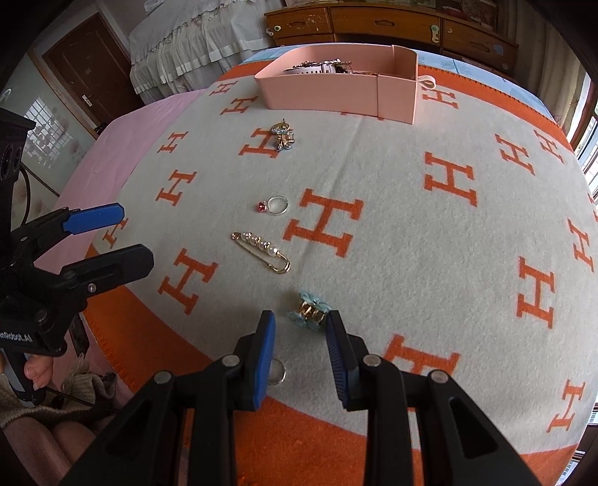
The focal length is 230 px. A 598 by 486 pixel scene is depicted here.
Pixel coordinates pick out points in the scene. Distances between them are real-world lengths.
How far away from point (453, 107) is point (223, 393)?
31.7cm

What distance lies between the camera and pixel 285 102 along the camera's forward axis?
21.3 cm

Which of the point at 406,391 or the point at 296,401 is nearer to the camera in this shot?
the point at 406,391

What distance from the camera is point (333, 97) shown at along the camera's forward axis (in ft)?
0.61

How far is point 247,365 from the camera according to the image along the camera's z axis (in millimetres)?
78

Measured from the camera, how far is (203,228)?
0.18m

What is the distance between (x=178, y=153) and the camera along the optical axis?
0.25 m

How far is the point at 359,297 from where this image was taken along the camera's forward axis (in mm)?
130

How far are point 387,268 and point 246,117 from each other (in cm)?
23.8

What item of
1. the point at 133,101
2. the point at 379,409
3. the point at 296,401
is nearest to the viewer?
the point at 379,409

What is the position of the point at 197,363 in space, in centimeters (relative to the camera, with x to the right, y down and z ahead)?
(-7.1, 7.4, 13.5)

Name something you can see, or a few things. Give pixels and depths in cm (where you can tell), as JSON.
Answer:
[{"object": "plain ring", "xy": [278, 372]}, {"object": "red-stone ring", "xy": [275, 205]}, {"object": "pearl pin", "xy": [262, 250], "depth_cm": 15.6}, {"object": "pink box", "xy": [328, 93], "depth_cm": 18.4}, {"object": "blue flower clip", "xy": [308, 310], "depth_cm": 13.0}]

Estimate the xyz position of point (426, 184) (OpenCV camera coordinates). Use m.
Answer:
(0.095, -0.055, 0.147)

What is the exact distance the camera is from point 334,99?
18.9 cm

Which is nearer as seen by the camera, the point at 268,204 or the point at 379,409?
the point at 379,409

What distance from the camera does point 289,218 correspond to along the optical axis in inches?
6.37

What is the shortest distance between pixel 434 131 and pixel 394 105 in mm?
45

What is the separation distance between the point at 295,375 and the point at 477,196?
0.598 ft
